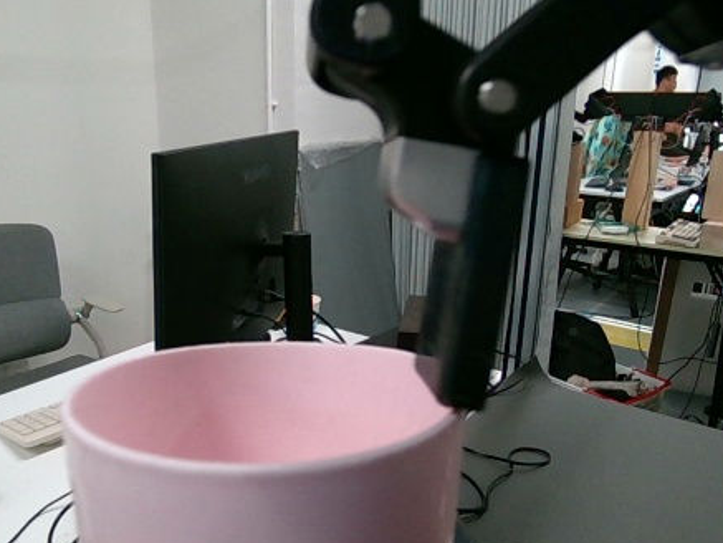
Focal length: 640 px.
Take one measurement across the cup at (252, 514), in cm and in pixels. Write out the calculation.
Real size ~ 6.0 cm
Edges: (76, 514), (455, 514)
Size in pixels = 455 - 76 = 379 px
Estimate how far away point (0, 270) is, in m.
2.016
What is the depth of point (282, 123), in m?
2.226
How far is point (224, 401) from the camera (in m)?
0.147
